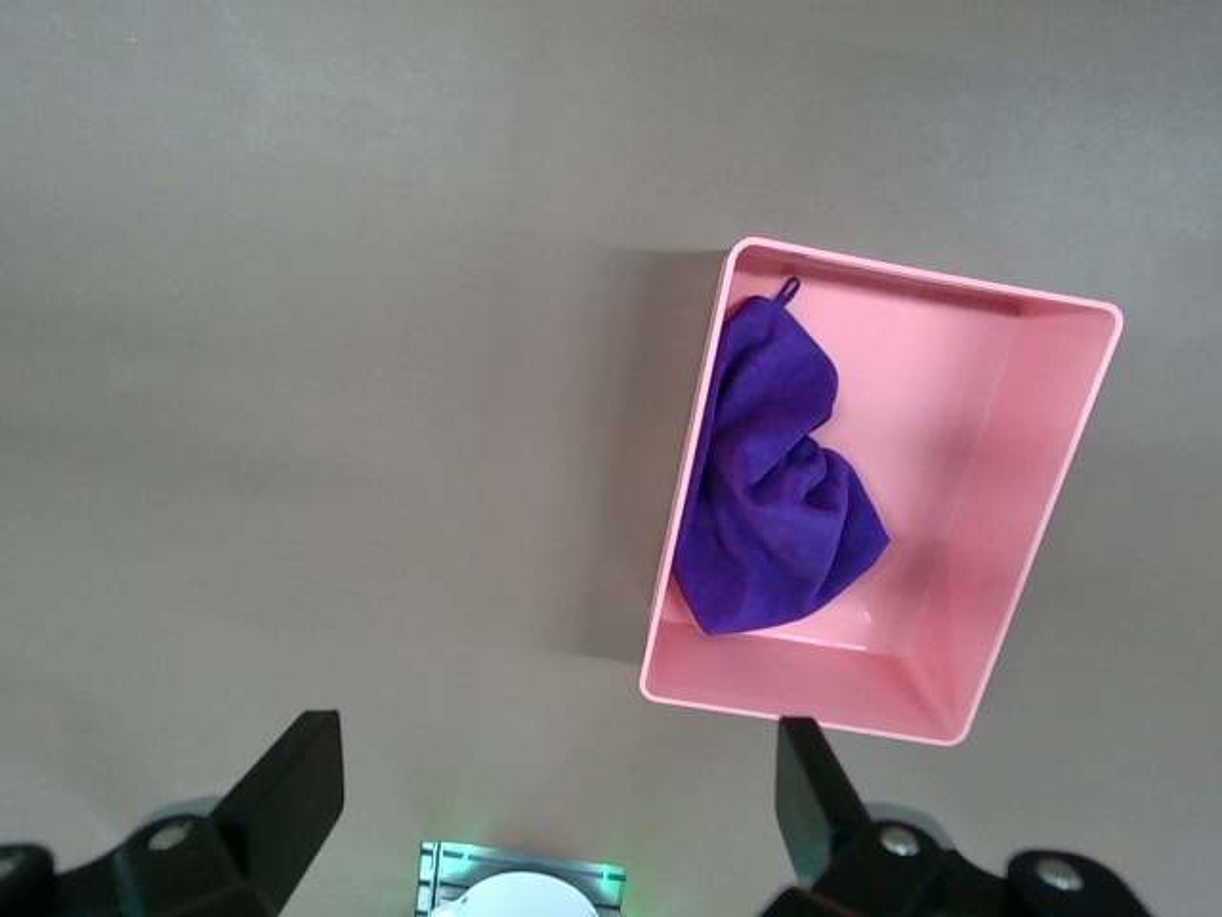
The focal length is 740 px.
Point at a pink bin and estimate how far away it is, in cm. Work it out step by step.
Position in the image: (969, 377)
Endpoints: (684, 460), (1041, 535)
Apparent size = sqrt((1041 - 684)^2 + (535 - 460)^2) = 365 px
Real size: about 24.6 cm
Distance = focal length * real size / apparent size = 740 * 24.6 / 365 = 49.9 cm
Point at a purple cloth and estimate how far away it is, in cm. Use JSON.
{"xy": [783, 526], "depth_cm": 53.2}
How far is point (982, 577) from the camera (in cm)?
53.4
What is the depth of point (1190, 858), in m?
0.687
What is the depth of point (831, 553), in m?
0.553
